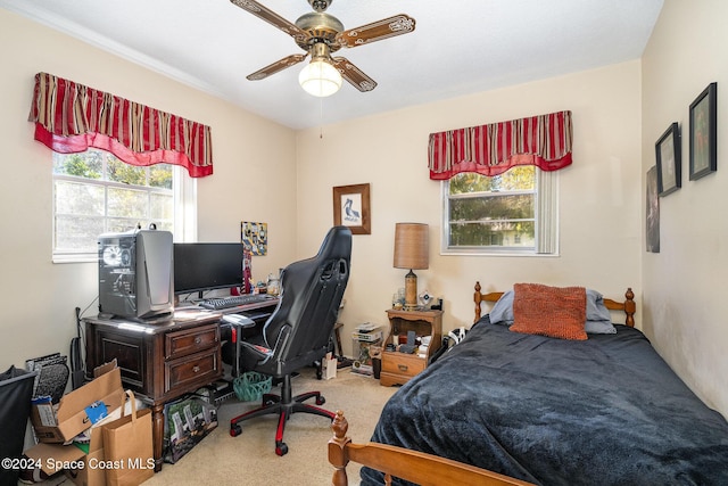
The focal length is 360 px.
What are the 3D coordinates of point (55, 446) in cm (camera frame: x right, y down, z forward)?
(-164, 108, 192)

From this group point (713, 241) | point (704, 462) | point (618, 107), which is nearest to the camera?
point (704, 462)

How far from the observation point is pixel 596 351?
2.10m

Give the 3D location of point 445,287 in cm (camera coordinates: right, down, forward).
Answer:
(78, 43, 347)

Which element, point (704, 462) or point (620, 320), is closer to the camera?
point (704, 462)

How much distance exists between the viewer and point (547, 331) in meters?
2.47

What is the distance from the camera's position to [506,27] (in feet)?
7.59

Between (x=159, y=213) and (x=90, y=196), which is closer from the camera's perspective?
(x=90, y=196)

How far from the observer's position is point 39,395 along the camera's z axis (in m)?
2.11

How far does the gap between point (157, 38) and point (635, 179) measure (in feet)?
11.8

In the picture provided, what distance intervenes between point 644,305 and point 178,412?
332 cm

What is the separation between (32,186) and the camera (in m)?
2.16

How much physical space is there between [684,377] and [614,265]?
1.20 meters

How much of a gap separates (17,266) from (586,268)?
12.8 ft

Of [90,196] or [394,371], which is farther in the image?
[394,371]

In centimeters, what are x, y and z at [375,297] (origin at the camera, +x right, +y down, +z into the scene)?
(13, 58, 385)

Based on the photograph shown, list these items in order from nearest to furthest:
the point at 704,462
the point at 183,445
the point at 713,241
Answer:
1. the point at 704,462
2. the point at 713,241
3. the point at 183,445

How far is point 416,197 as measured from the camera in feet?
11.9

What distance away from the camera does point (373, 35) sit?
5.74 ft

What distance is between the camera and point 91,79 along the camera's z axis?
2416 mm

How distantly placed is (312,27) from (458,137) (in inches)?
75.6

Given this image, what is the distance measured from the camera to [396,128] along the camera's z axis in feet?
12.3

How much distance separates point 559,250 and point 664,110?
4.03 feet
